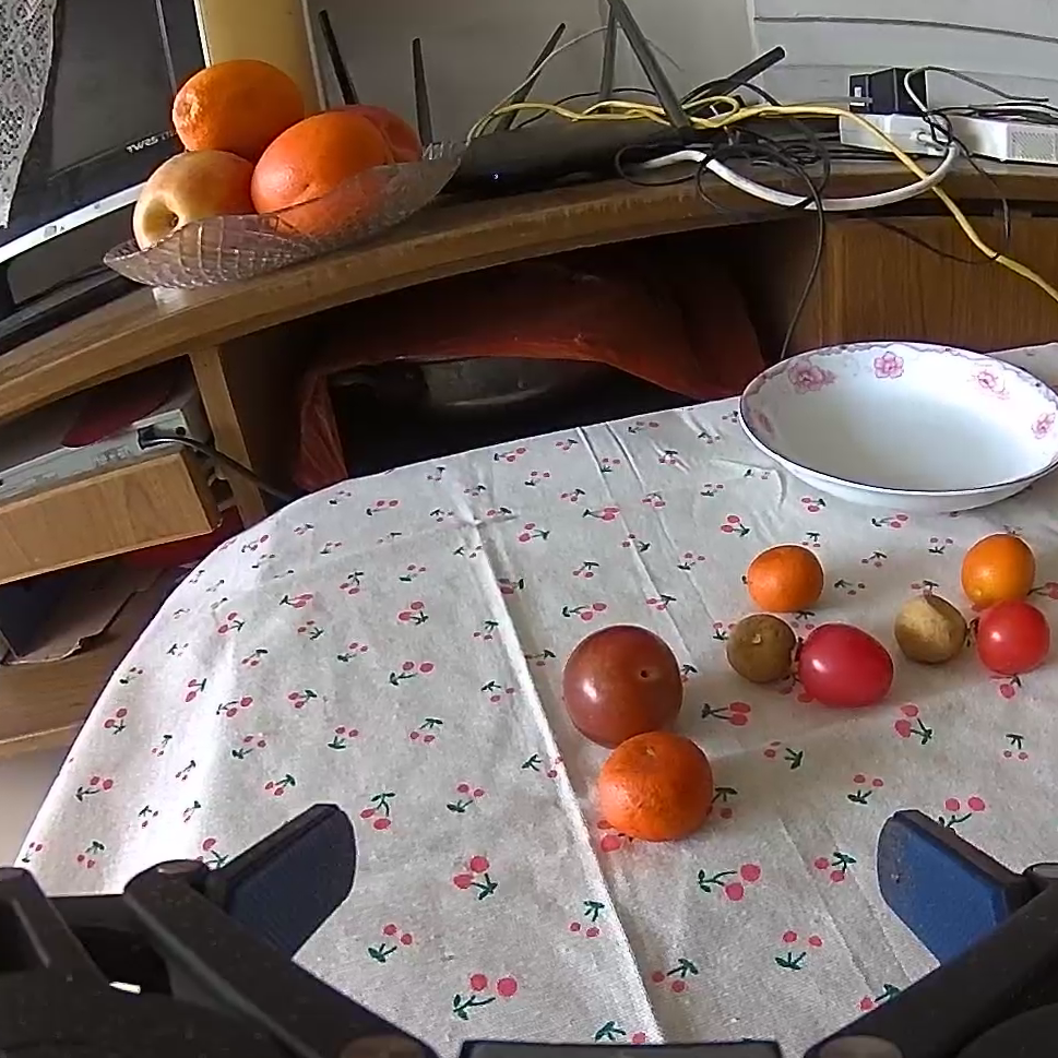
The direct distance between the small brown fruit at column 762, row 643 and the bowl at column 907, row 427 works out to 22.1 centimetres.
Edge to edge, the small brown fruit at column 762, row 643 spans 2.6 centimetres.
